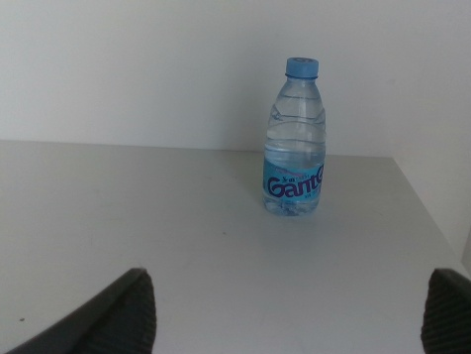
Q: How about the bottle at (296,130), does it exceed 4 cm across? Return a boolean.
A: True
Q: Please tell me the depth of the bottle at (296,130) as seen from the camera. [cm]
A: About 47.1 cm.
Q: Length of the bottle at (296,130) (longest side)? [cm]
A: About 16.9 cm.
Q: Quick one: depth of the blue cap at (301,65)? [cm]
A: About 46.0 cm.
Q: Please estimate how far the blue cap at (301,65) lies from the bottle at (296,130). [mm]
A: About 66 mm.
